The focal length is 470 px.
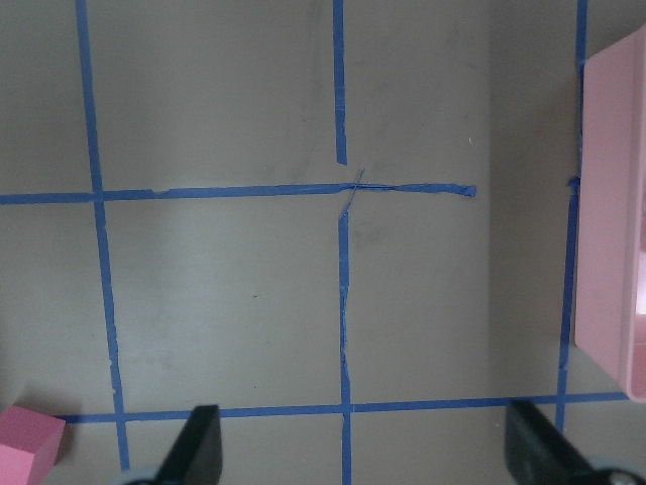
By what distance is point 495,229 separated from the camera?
0.478 meters

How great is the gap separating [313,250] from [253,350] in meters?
0.123

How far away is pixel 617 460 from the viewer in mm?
524

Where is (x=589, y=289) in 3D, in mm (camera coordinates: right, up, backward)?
(261, -45, -459)

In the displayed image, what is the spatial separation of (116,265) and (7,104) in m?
0.183

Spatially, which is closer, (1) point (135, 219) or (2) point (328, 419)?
(1) point (135, 219)

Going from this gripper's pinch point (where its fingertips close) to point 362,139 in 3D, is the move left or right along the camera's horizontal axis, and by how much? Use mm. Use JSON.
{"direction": "right", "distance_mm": 26}

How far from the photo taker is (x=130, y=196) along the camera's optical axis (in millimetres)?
464

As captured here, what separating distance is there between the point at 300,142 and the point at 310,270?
128 millimetres

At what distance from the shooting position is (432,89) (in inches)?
17.88

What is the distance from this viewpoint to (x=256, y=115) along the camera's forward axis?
1.490 feet

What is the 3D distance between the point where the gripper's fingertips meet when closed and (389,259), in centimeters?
32.7

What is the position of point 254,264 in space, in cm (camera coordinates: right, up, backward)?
(-7.1, -2.0, -47.8)

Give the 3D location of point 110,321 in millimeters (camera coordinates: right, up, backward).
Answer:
(-220, -80, -483)

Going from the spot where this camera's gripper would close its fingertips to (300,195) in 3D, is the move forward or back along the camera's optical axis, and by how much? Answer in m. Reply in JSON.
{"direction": "forward", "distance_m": 0.307}

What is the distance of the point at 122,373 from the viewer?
0.492m

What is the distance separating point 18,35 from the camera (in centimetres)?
43.6

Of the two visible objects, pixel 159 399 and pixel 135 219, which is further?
pixel 159 399

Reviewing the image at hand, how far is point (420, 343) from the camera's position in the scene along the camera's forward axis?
496 mm

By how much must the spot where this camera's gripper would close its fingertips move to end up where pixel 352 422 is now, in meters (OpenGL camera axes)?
(0.019, -0.136, -0.347)

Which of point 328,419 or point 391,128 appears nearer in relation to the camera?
point 391,128

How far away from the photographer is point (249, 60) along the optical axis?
44.6cm

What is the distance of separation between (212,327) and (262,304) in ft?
0.191

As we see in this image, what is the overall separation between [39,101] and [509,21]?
0.455 m

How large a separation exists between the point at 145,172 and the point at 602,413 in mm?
549
